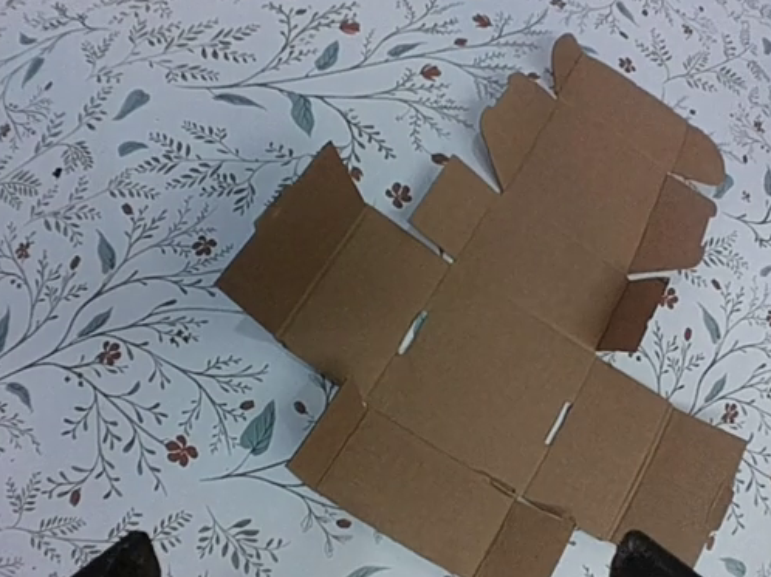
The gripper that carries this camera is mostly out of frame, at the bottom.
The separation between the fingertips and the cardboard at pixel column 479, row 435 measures 21.5 cm.
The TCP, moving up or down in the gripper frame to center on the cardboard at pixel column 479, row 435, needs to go 11.0 cm down.
